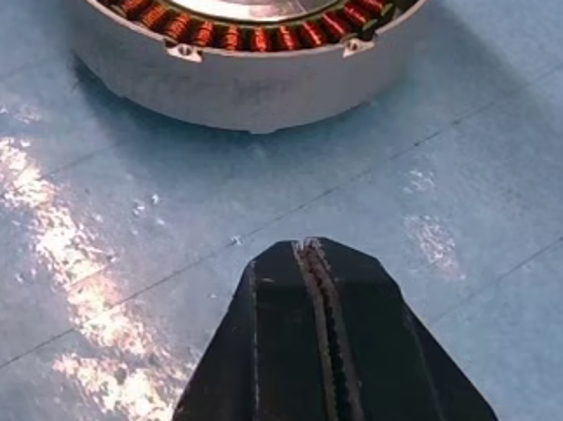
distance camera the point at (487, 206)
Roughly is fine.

~169 mm

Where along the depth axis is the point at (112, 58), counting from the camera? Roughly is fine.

~148 mm

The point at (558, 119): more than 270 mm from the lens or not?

no

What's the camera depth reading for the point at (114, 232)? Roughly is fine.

~153 mm

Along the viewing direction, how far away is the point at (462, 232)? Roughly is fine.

~165 mm

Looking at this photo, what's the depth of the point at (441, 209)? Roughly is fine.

~167 mm

